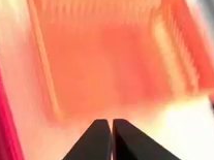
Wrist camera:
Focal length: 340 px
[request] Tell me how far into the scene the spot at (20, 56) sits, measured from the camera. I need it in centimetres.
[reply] 27.2 cm.
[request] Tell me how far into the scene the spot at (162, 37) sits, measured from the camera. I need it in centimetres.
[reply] 35.0 cm.
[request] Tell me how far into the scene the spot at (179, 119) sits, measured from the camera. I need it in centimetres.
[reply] 32.1 cm.
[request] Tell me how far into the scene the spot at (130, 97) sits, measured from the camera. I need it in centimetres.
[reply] 31.8 cm.
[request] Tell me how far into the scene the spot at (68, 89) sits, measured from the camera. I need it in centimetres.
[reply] 30.0 cm.
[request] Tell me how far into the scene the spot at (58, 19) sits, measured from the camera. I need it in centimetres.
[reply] 32.2 cm.
